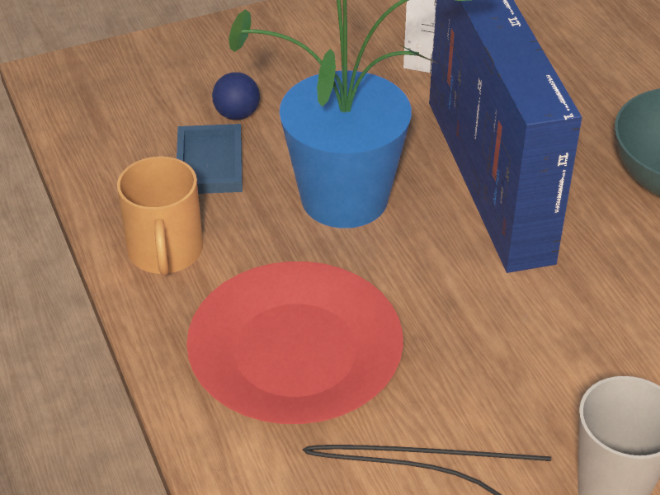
range to point <308, 451> ... 1.19m
d_depth(the tray near <213, 156>, the mug near <162, 227>) ... 0.20m
d(the tray near <213, 156>, the mug near <162, 227>) ... 0.22m
3D distance between point <444, 91> and the plate near <294, 342> ... 0.38m
measured distance point <449, 148> to point <508, 110> ... 0.24m
point-to-point distance point <479, 242>–point <308, 451> ... 0.33m
depth of point <444, 91> ... 1.49m
